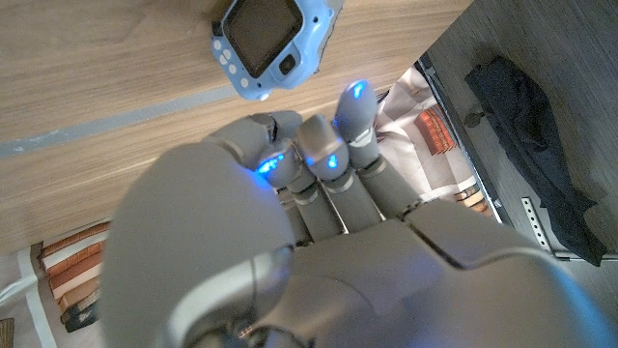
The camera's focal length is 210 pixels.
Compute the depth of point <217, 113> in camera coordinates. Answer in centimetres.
~25.2 cm
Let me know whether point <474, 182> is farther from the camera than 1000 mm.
No
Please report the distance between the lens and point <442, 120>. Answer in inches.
~21.7 in
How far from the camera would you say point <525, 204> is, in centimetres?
~173.6 cm
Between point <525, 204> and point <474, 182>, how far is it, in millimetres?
~1820 mm
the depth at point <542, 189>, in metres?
~1.495 m
